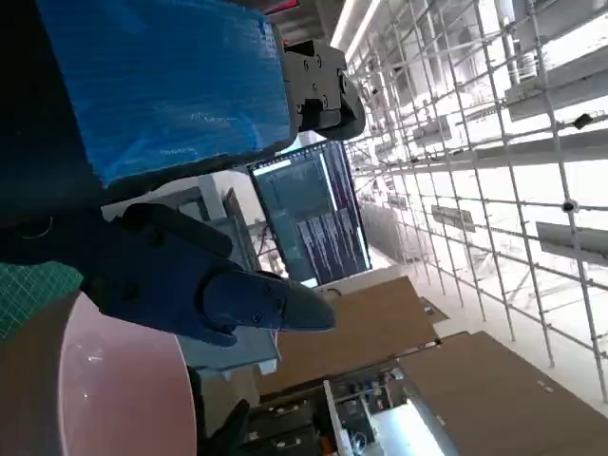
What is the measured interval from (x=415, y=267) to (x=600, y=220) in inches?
110.63

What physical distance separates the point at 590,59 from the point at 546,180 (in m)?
0.919

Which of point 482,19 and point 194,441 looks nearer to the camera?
point 194,441

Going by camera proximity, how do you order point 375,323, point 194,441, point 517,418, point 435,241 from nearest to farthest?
1. point 194,441
2. point 517,418
3. point 375,323
4. point 435,241

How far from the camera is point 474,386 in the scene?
8.577ft

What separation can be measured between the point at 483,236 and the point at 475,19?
2.020 meters

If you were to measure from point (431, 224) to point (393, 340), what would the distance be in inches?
78.61

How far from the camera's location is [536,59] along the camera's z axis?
2.602 metres

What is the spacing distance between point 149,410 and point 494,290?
4.126 meters

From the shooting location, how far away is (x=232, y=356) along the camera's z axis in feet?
3.725

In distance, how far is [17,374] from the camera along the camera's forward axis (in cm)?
20.6

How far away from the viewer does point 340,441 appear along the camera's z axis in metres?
2.640

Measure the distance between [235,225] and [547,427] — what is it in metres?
2.239

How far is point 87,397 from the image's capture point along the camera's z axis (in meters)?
0.330

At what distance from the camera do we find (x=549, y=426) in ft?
6.987

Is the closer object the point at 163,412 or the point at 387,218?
the point at 163,412

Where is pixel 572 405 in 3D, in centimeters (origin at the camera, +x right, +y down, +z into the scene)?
(164.1, 106.6, 224.8)

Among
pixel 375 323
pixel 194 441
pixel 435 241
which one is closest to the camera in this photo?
pixel 194 441

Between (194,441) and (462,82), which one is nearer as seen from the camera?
(194,441)

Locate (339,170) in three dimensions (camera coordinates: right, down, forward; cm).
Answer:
(11.8, -19.3, 120.5)

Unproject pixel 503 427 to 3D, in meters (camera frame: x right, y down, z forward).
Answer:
(1.193, 1.174, 2.199)

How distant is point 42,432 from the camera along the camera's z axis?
18.5cm

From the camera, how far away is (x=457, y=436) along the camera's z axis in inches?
86.78
